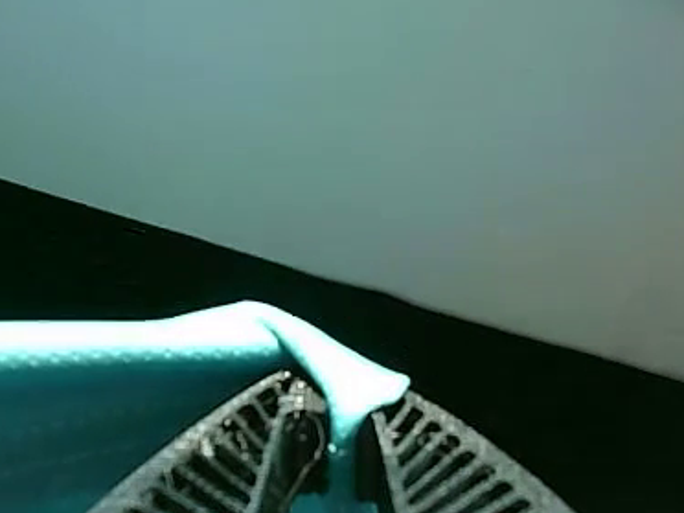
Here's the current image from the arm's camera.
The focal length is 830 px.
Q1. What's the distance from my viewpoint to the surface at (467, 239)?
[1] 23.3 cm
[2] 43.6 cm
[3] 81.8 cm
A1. 2

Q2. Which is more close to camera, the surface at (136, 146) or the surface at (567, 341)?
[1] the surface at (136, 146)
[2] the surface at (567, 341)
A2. 1

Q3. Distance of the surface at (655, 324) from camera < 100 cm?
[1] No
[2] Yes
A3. 2

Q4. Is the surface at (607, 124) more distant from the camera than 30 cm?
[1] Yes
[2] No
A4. 1

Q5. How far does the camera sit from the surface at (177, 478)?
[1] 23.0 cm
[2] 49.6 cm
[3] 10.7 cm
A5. 3

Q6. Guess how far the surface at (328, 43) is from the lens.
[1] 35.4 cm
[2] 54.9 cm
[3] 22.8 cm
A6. 1

